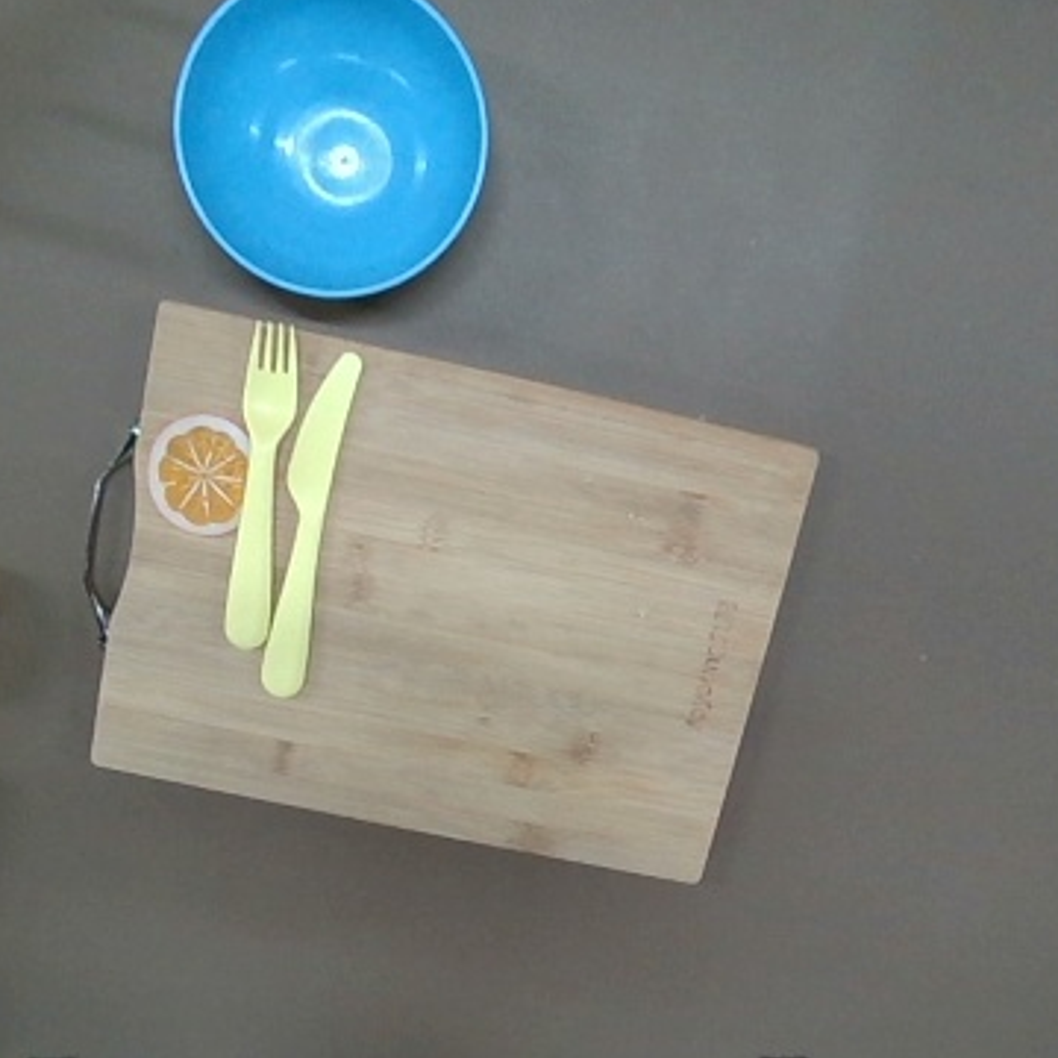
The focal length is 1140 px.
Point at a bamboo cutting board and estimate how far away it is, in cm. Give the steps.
Position in the image: (454, 624)
Endpoints: (93, 522), (760, 677)
Size in pixels = √((760 − 93)² + (677 − 522)²) = 685 px
Physical size ≈ 34.7 cm
Depth = focal length × physical size / size in pixels = 1140 × 34.7 / 685 = 57.7 cm
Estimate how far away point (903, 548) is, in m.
0.591
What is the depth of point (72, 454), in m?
0.562
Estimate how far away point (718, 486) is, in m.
0.566
